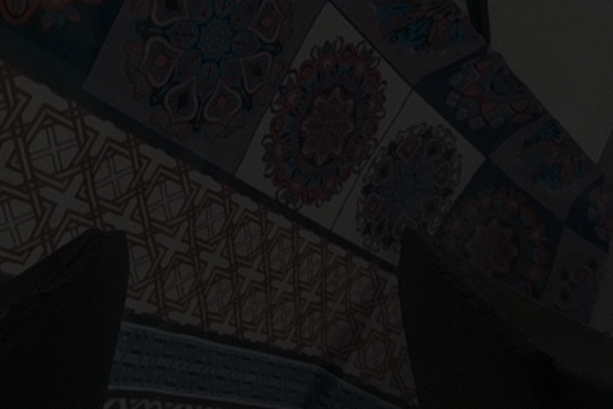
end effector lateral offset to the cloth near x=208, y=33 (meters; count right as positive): -0.03
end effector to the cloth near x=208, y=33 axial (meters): 0.18
